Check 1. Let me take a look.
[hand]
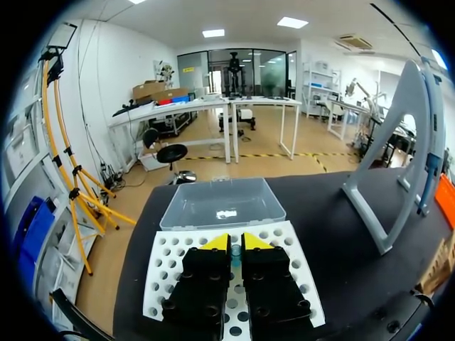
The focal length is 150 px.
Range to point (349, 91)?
6.0 ft

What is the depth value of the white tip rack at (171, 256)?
0.3 ft

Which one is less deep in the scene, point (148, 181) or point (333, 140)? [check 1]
point (148, 181)

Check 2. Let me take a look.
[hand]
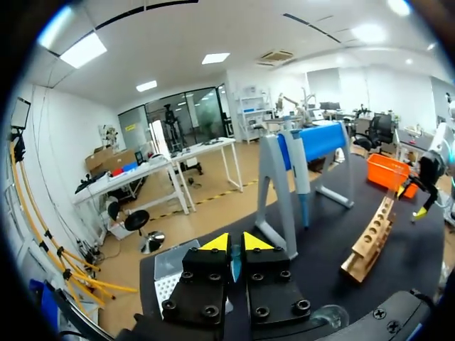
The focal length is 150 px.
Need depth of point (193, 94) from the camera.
16.2 ft

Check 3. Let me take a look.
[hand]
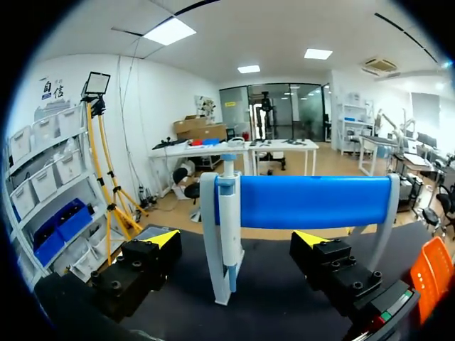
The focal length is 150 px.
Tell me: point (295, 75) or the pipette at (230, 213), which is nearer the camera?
the pipette at (230, 213)

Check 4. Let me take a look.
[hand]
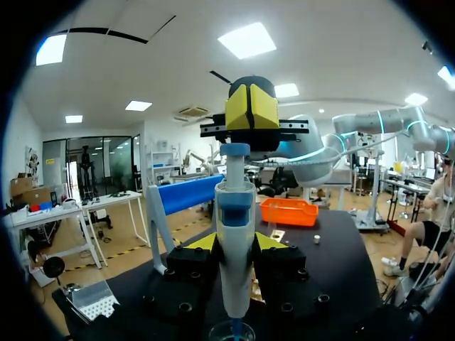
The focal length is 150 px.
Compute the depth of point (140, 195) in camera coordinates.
5.1 ft

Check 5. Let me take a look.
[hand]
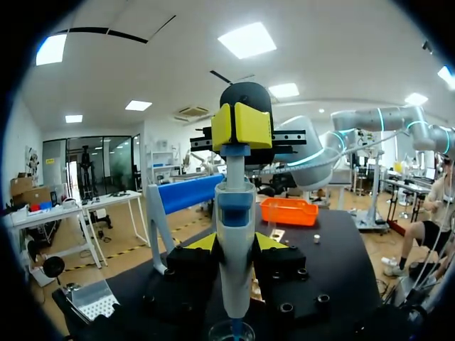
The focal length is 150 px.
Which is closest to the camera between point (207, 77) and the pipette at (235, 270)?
the pipette at (235, 270)

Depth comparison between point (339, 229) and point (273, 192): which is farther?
point (273, 192)

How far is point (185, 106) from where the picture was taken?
12.1 ft

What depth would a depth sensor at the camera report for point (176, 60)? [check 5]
5.3 ft

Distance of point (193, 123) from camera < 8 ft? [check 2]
no

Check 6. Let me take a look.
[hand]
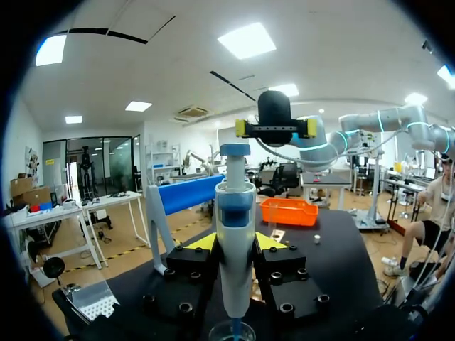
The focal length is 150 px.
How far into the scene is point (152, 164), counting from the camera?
14.1 ft

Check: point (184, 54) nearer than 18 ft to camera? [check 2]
yes

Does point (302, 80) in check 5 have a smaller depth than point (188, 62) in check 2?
yes

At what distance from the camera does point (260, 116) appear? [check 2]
15.3 ft

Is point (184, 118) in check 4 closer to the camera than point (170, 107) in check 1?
no

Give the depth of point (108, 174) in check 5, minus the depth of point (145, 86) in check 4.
6.2 ft

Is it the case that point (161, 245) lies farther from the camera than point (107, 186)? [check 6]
no

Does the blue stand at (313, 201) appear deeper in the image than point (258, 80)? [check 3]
no

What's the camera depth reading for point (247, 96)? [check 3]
16.8 ft

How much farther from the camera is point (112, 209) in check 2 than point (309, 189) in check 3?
3.0 ft

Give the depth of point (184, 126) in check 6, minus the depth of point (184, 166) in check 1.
11.5 ft

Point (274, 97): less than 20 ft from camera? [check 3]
yes

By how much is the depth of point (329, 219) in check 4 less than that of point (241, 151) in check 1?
4.6 ft

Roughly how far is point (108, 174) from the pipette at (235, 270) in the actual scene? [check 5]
19.6 ft

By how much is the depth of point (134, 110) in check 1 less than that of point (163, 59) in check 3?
2.8 ft

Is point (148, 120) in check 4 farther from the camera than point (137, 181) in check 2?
yes

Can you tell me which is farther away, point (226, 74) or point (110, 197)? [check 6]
point (226, 74)

